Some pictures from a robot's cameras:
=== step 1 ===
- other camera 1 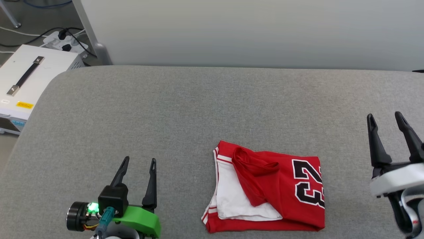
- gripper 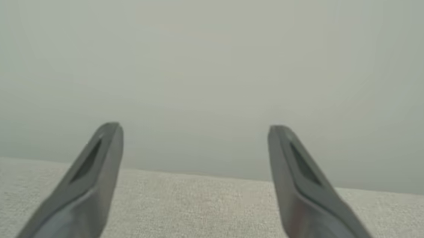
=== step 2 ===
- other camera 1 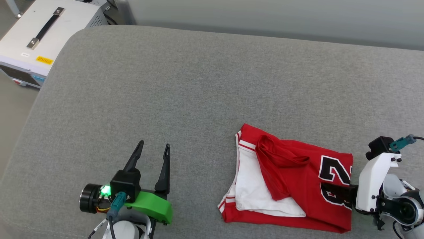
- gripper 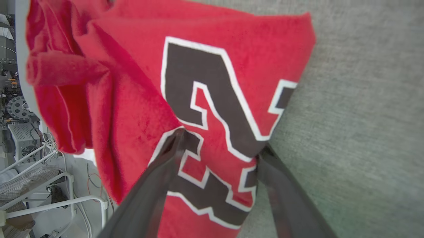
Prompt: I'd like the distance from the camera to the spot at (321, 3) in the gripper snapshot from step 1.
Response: Looks like 550 mm.

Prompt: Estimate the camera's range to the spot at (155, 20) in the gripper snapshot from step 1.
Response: 591 mm or so.

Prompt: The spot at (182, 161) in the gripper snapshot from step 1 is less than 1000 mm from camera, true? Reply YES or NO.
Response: YES

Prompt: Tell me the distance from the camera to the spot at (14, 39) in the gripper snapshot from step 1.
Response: 643 mm.

